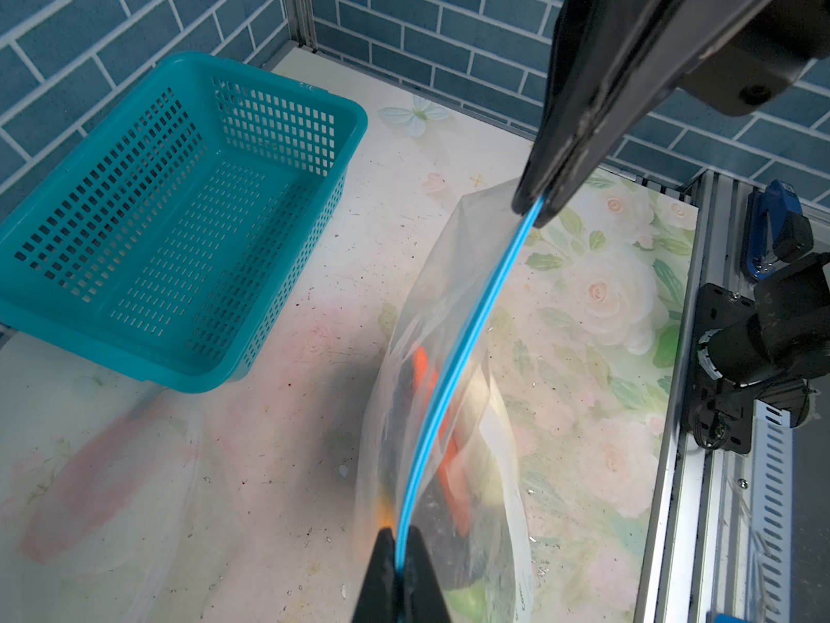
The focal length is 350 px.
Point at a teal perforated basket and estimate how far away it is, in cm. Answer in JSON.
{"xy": [145, 262], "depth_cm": 43.1}
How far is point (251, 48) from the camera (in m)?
0.570
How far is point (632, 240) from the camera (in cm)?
49.3
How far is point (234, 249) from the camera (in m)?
0.445
